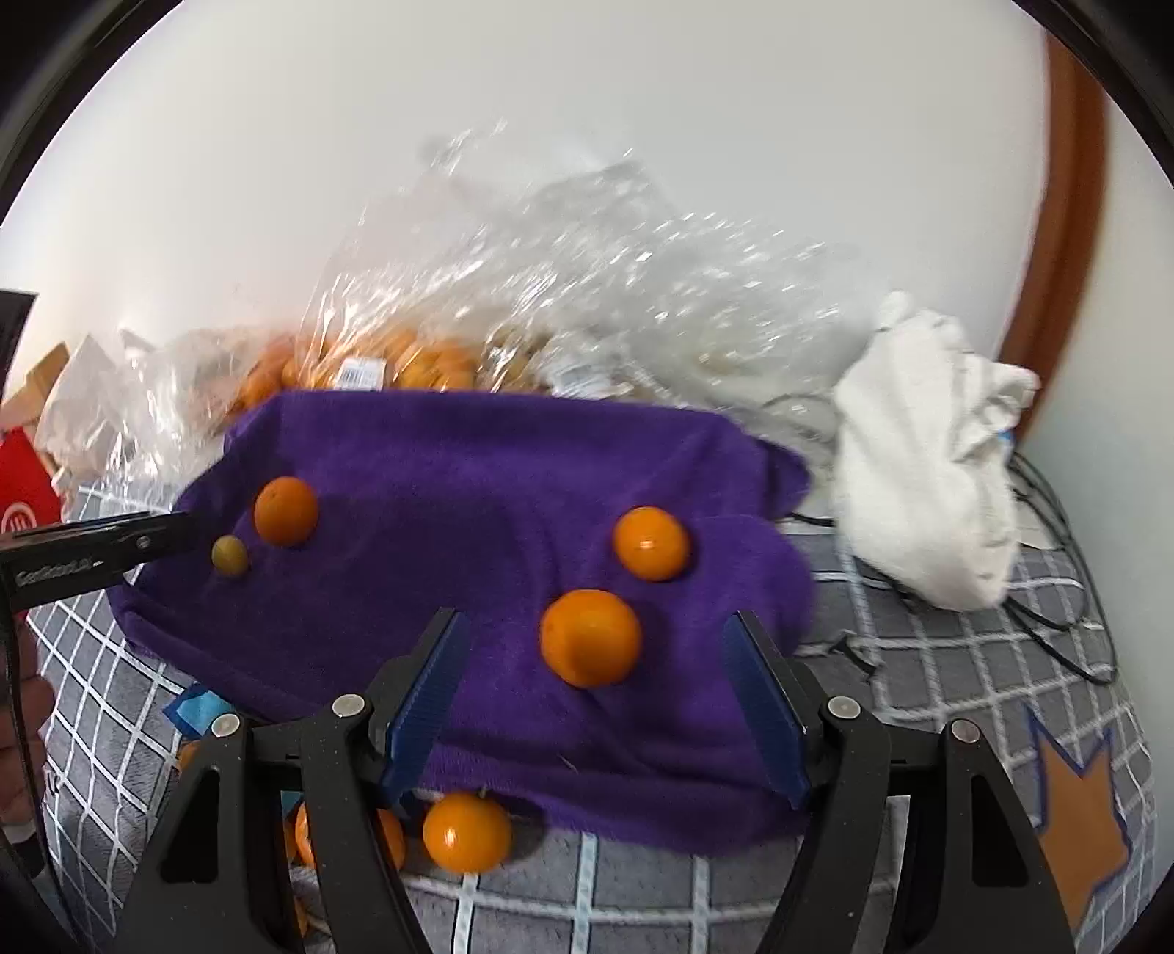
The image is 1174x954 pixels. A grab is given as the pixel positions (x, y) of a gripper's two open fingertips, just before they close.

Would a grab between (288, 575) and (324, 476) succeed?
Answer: Yes

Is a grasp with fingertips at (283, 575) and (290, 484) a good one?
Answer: Yes

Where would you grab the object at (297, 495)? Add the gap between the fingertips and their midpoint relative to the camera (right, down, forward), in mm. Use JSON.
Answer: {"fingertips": [[252, 555], [332, 492]], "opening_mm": 65, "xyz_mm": [-179, 13, 222]}

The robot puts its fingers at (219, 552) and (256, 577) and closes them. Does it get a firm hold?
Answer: Yes

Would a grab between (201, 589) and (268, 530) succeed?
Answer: No

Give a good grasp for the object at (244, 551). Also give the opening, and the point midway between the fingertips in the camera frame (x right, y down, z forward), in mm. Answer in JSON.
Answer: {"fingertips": [[219, 607], [244, 527]], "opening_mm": 58, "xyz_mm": [-215, 38, 201]}

